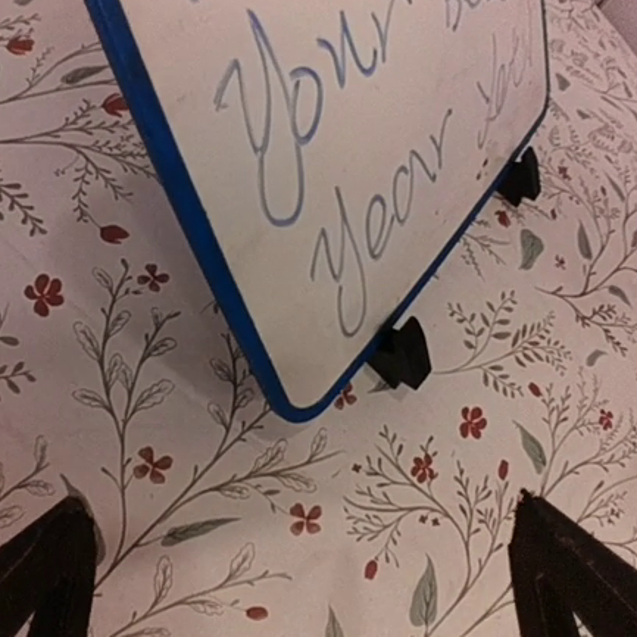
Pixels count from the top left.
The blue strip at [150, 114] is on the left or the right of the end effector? left
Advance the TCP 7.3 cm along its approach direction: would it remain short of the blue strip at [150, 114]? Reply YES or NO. NO
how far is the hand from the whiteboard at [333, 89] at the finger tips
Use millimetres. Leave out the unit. 118
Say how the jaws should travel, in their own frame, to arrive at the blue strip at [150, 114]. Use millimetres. 33 left / 75 up / 43 forward
